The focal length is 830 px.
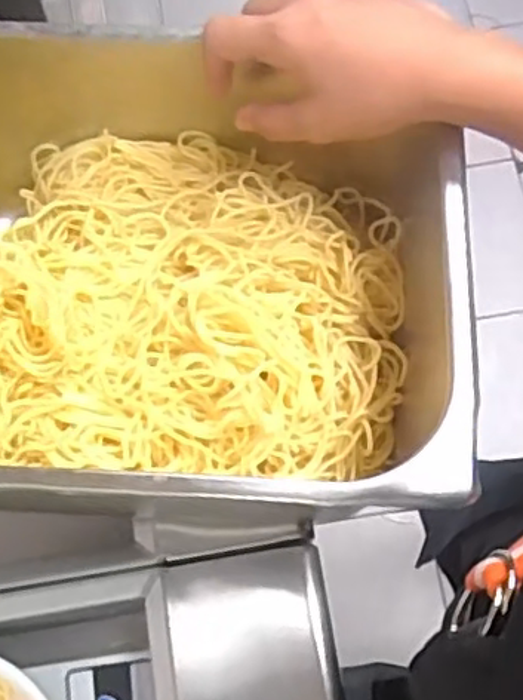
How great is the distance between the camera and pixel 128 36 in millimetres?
456

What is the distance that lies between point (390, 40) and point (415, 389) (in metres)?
0.182

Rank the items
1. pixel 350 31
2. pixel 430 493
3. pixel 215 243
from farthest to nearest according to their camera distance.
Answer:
pixel 215 243 → pixel 350 31 → pixel 430 493

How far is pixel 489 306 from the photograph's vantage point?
158.0 centimetres

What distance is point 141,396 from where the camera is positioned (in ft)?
1.381

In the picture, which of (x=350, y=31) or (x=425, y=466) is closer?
(x=425, y=466)

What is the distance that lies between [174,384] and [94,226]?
0.124m

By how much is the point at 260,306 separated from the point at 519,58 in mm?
170

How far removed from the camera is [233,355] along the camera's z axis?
42.3 centimetres

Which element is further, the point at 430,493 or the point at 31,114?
the point at 31,114

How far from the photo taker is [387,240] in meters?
0.517

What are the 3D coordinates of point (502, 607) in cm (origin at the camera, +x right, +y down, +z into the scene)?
(10.6, 11.3, 35.9)

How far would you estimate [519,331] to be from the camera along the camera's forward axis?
136.2 cm

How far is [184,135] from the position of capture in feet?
1.696

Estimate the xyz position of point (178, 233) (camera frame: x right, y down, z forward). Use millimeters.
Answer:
(-48, -67, 489)

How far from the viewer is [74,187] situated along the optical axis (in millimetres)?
507

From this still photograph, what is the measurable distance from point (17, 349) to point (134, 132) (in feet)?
0.540

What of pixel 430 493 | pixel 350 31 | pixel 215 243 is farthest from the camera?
pixel 215 243

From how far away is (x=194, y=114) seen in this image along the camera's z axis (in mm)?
508

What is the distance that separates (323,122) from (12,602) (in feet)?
1.071

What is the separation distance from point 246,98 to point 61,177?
4.83 inches

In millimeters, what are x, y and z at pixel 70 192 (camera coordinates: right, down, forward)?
(-114, -94, 506)

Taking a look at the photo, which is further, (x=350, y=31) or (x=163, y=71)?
(x=163, y=71)
